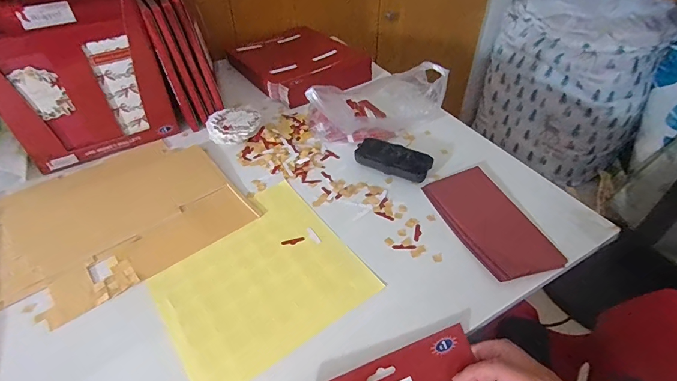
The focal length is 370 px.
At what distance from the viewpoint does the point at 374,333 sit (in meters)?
0.379

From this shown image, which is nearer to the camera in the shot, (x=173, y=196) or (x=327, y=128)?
(x=173, y=196)

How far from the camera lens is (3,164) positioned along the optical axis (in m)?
0.509

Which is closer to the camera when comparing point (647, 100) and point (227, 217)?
point (227, 217)

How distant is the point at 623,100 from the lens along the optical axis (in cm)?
111.9

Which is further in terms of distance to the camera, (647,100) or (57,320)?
(647,100)

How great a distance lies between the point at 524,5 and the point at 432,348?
4.150ft

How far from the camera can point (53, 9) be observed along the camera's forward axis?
46.4 cm

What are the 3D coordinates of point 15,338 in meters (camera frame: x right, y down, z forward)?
(-0.327, 0.150, 0.377)

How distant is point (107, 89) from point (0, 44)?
116 mm

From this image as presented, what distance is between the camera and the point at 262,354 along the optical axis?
366 millimetres

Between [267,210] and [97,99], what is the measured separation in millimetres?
289

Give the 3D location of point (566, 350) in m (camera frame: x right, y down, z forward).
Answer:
(0.386, 0.272, 0.623)

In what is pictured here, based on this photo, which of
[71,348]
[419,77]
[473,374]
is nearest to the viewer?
[473,374]

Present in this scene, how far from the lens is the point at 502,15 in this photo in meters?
1.305

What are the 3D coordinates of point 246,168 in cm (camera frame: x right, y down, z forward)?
(-13.9, -3.2, 57.0)

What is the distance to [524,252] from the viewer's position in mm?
451

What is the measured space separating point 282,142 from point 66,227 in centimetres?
31.2

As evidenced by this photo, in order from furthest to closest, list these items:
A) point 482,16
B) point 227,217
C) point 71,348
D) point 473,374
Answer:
point 482,16 > point 227,217 > point 71,348 > point 473,374

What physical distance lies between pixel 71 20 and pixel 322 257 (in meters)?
0.430

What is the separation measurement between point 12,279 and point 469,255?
1.724 feet

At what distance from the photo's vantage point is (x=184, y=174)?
54.5cm

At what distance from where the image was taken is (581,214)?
50.8 centimetres
